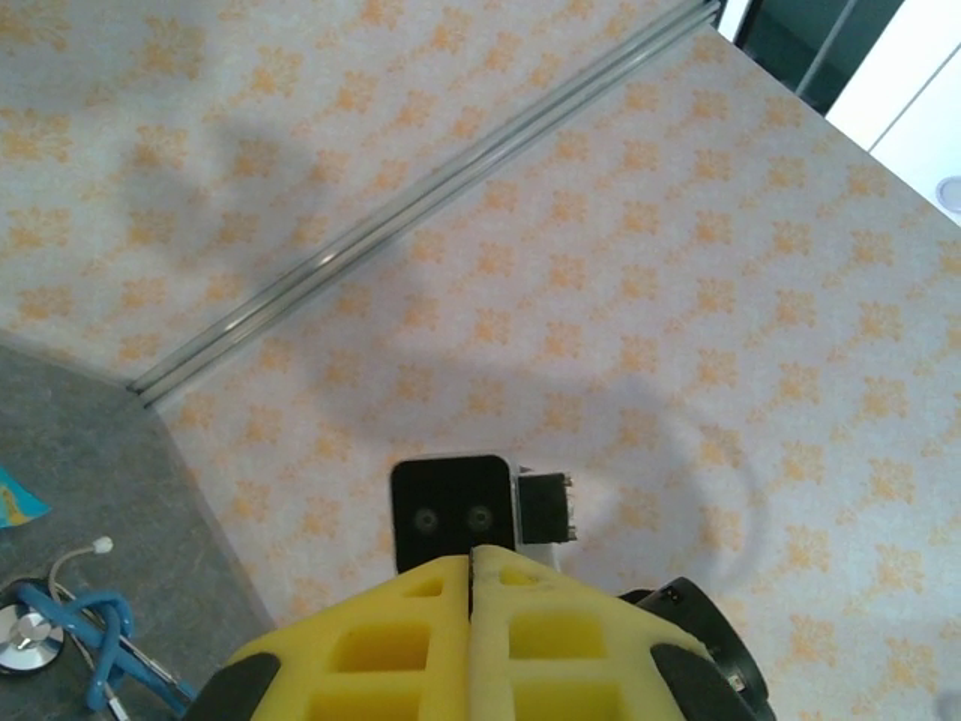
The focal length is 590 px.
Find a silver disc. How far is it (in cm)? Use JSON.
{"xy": [32, 642], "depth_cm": 34.4}
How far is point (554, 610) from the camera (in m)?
0.07
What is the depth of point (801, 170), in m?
0.77
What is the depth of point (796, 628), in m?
0.63
